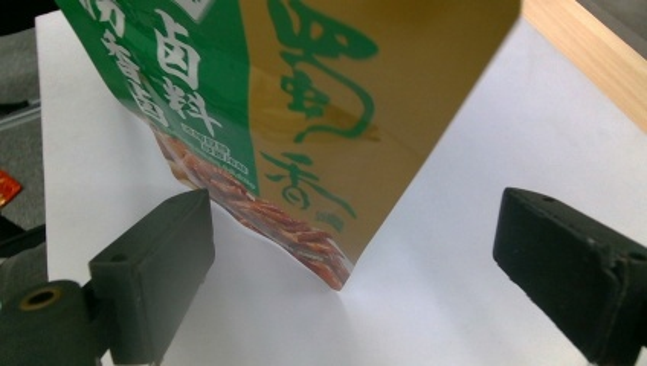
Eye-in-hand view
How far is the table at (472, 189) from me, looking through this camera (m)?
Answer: 0.267 meters
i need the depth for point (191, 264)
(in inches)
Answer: 3.2 inches
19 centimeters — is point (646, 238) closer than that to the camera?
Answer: No
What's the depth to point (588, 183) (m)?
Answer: 0.263 meters
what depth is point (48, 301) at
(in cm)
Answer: 5.3 centimeters
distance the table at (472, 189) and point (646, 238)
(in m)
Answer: 0.125 meters
